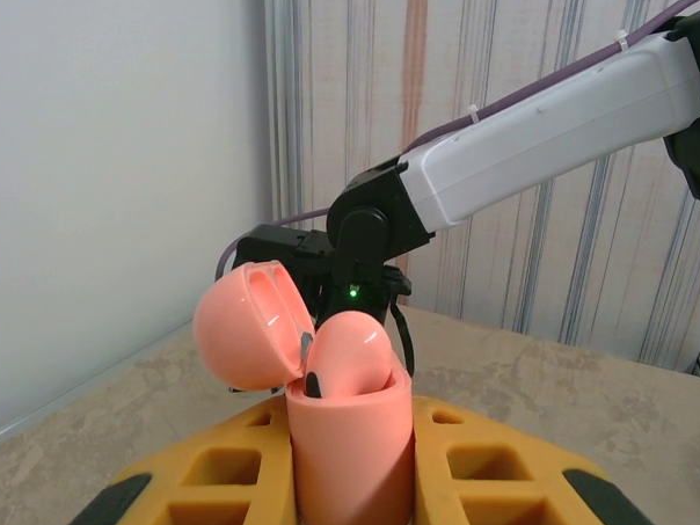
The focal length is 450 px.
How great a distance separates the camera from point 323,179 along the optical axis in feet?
2.832

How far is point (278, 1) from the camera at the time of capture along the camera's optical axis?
77.1 cm

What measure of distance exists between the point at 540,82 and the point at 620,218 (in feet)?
1.491

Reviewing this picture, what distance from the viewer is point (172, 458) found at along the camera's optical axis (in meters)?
0.067

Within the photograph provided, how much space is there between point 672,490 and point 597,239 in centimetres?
35.6

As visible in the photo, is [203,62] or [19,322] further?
[203,62]

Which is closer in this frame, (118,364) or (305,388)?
(305,388)

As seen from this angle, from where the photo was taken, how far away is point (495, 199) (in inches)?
11.97

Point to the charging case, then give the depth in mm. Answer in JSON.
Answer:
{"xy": [352, 456], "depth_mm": 68}

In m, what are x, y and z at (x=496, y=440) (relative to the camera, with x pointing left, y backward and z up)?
(-0.023, -0.071, -0.028)

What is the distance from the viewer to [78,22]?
0.551m

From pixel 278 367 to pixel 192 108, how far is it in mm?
763

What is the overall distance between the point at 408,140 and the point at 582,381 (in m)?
0.453

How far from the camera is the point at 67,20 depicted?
0.541 meters

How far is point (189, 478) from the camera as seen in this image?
0.064 meters

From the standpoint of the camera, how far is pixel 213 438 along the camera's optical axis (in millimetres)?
73

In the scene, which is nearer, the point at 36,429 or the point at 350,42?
the point at 36,429

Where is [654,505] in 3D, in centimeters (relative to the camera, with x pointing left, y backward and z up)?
(-28.5, -42.4, -22.8)
